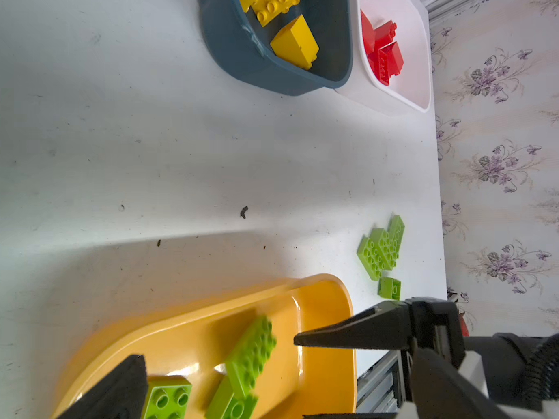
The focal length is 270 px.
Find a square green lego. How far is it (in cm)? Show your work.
Pixel: (228, 413)
Endpoints: (213, 398), (250, 418)
Size in pixels = √((250 - 213)² + (418 - 398)²) = 42 px
True size ≈ 3.6 cm
Depth = focal length · true size / size in pixels = 270 · 3.6 / 42 = 23.1 cm
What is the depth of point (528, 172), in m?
0.647
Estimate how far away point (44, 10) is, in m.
0.171
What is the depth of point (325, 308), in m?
0.286
